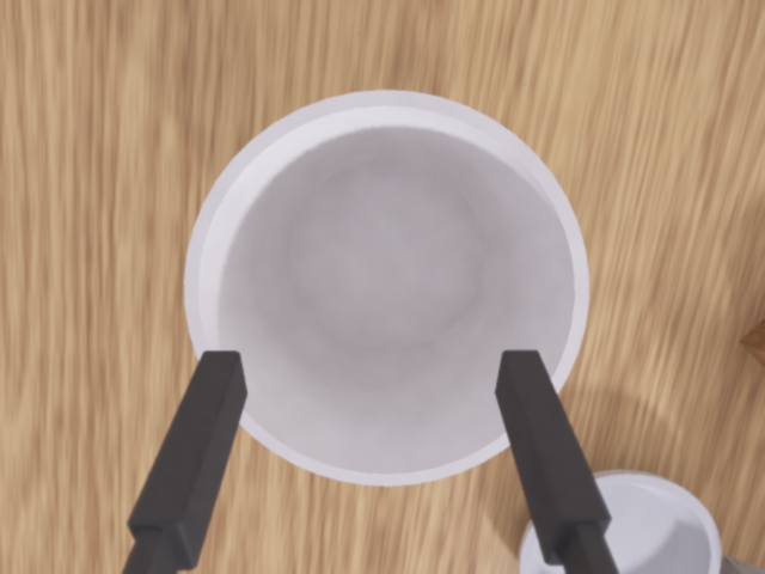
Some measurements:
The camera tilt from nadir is 11°.
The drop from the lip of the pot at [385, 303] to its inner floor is 9.2 cm.
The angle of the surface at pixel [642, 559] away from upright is 90°.
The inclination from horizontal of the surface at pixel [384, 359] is 84°.
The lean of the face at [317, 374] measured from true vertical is 5°.
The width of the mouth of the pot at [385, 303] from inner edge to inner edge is 10.6 cm.
